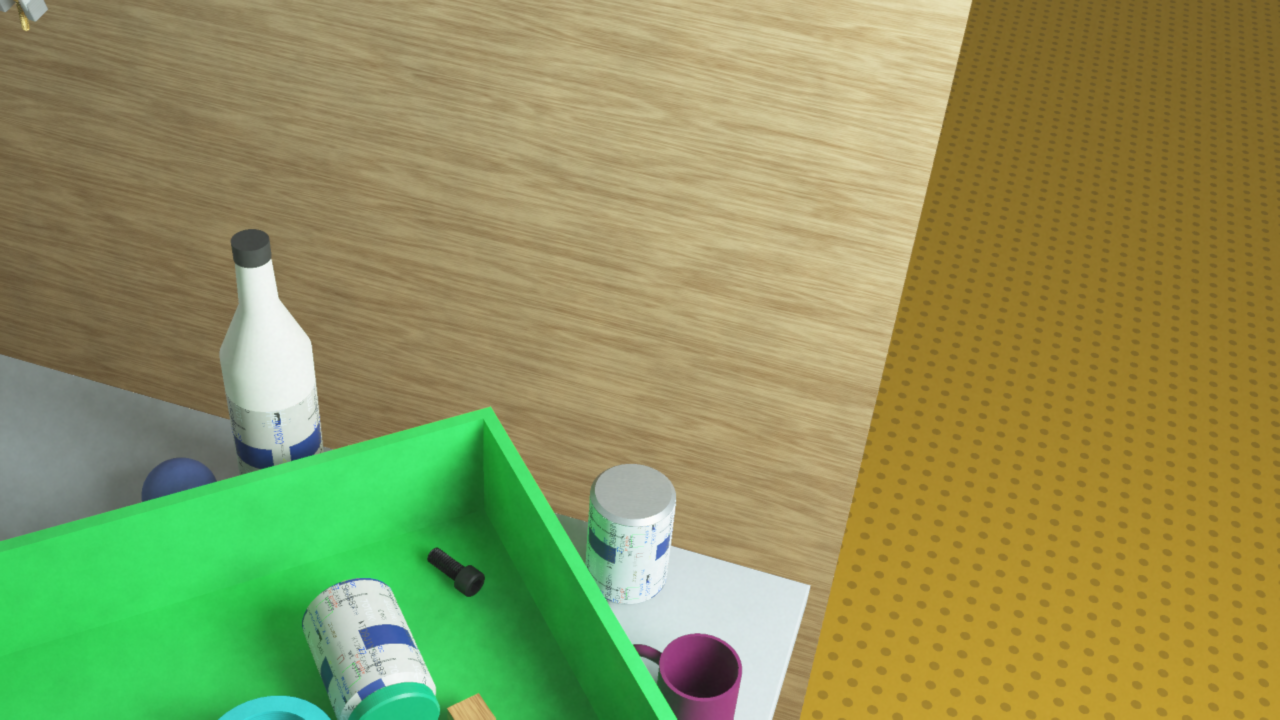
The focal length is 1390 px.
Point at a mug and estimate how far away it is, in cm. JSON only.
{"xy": [697, 676], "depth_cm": 114.8}
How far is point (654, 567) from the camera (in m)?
1.207
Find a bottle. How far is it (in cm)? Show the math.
Pixel: (267, 367)
Edges: (220, 356), (309, 341)
Size in pixels = √((309 - 220)² + (356 - 341)²) = 90 px
Real size ≈ 7.3 cm
Distance from the camera = focal length · real size / size in pixels = 1390 · 7.3 / 90 = 112.7 cm
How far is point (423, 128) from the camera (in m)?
1.447
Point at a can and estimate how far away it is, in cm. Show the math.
Pixel: (630, 532)
Edges: (623, 604), (635, 464)
Size in pixels = √((635 - 623)² + (604 - 464)²) = 141 px
Real size ≈ 12.6 cm
Distance from the camera = focal length · real size / size in pixels = 1390 · 12.6 / 141 = 124.2 cm
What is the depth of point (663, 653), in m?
1.098
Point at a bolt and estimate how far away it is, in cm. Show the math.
Pixel: (456, 571)
Edges: (430, 551), (479, 588)
Size in pixels = √((479 - 430)² + (588 - 551)²) = 61 px
Real size ≈ 5.5 cm
Distance from the camera = focal length · real size / size in pixels = 1390 · 5.5 / 61 = 125.3 cm
